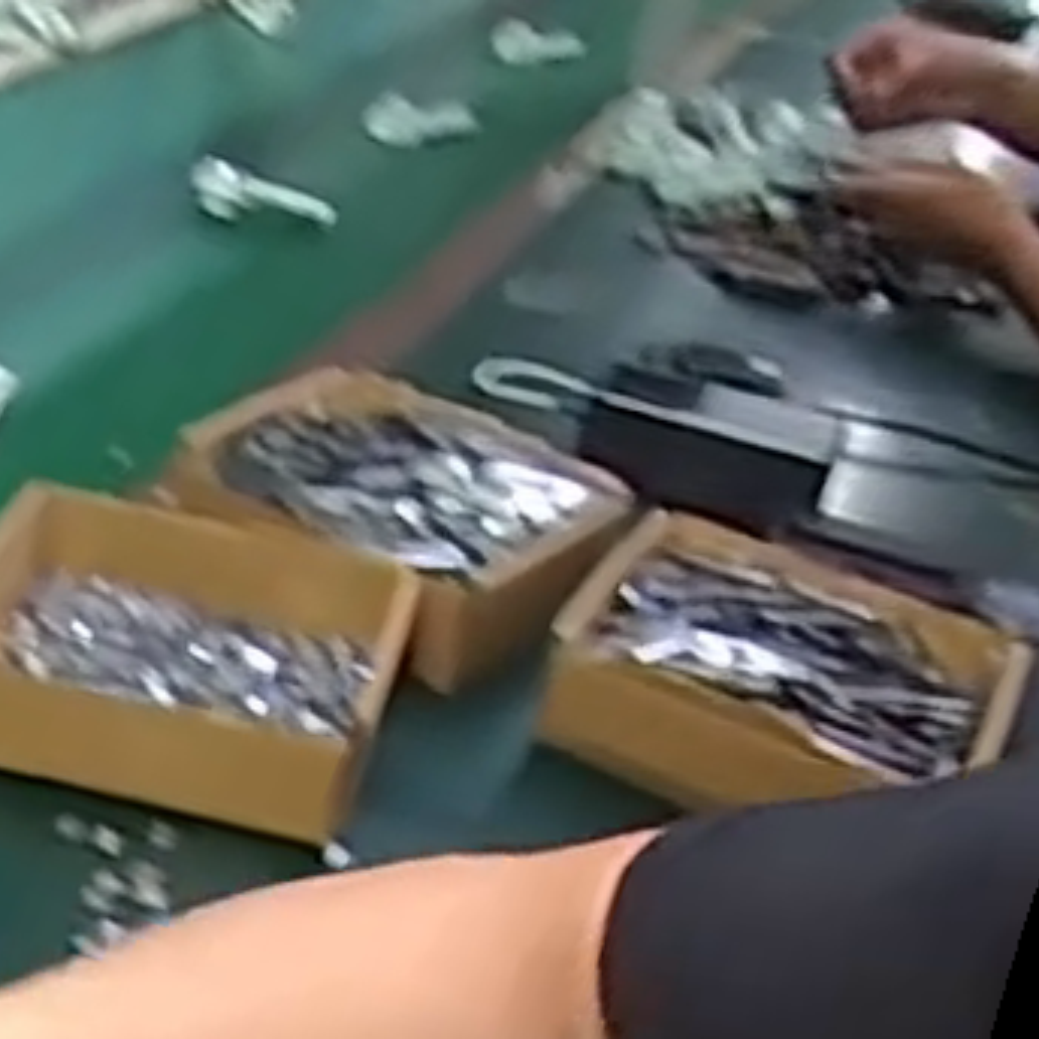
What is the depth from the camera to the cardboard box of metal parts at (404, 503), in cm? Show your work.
Edges: (211, 414), (536, 643)
Real size across the view ≈ 18.3 cm
Size in pixels = √((536 - 211)² + (643 - 414)²) = 398 px
Focal length ≈ 1870 px
Depth = focal length · real size / size in pixels = 1870 · 18.3 / 398 = 86.0 cm
